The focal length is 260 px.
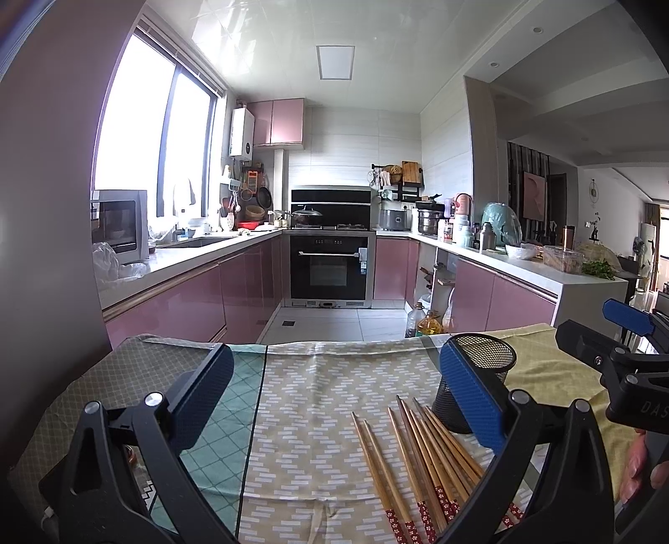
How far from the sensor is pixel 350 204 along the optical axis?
2.765 meters

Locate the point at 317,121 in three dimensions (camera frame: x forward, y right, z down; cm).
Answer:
(267.2, -22.1, -175.7)

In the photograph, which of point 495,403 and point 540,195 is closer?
point 495,403

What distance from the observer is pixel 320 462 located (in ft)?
0.672

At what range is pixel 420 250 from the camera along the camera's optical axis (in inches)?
87.18

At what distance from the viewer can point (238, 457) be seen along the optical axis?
7.81 inches

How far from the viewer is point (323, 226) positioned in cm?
257.3

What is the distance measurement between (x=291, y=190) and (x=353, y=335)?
173.0 centimetres

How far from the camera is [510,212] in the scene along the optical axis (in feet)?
4.842

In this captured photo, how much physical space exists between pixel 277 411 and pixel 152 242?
108.7 cm

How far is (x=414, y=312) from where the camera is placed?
5.943ft

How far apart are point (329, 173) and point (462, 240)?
1.828 meters

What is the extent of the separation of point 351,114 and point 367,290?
2.050 meters

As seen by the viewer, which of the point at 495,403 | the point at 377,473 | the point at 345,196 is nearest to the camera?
the point at 495,403

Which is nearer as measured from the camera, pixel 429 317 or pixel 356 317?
pixel 429 317

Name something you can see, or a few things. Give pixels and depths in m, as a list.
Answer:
- patterned tablecloth (318,388): 0.325 m

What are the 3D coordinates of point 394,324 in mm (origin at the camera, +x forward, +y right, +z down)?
(2221, 517, 474)

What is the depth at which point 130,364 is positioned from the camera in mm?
293
